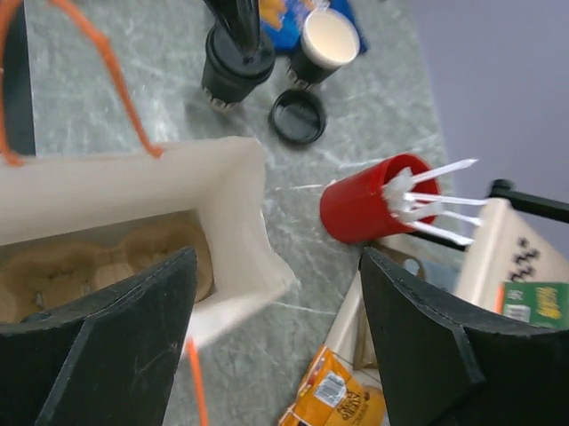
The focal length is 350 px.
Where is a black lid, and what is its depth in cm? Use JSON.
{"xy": [297, 117], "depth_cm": 57.4}
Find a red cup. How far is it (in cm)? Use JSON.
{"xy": [354, 212], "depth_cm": 49.4}
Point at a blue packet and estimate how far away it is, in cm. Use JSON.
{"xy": [283, 17], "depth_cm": 59.1}
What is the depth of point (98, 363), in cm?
7.3
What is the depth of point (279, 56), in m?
0.594
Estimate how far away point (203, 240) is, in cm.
43.8
